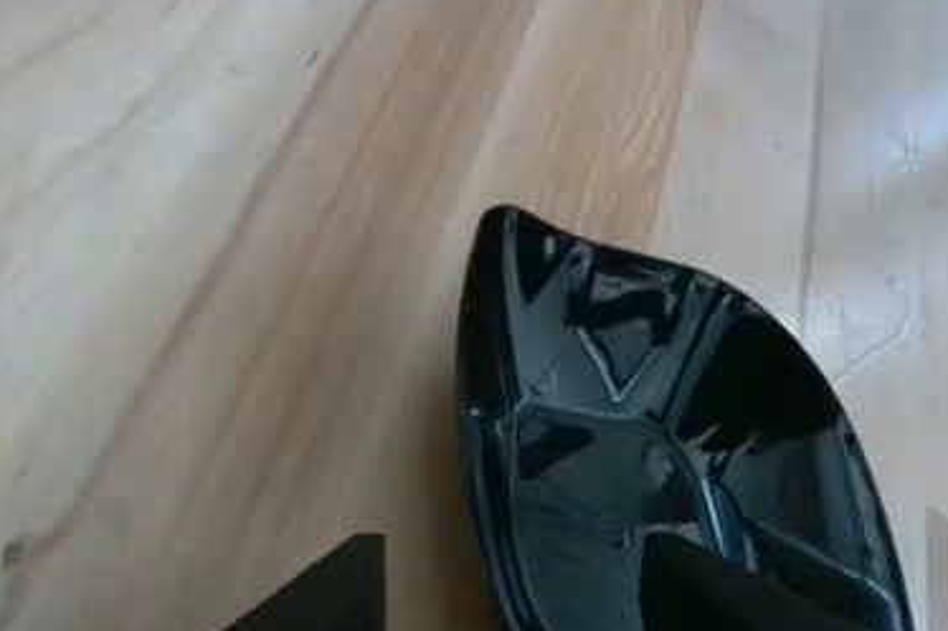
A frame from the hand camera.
How far must the arm move sideways so the gripper is aligned with the glossy black leaf-shaped plate at x=680, y=487? Use centimeters. Number only. Count left as positive.
Answer: -2.7
If we only count the gripper's forward direction, how far is the glossy black leaf-shaped plate at x=680, y=487 from the fingertips? Use centimeters. Number only.
Answer: 2.4
